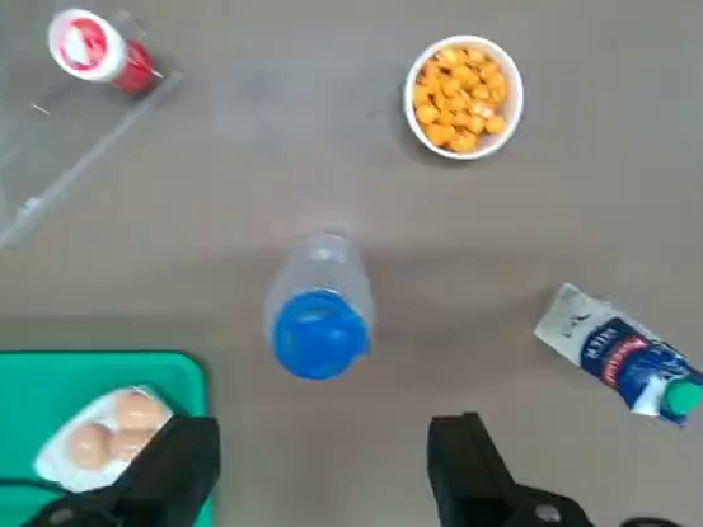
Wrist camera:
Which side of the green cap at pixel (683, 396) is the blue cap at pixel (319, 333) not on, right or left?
right

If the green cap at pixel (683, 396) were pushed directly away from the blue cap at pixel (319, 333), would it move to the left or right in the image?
right

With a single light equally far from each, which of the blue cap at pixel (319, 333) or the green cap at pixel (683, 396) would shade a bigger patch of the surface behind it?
the blue cap

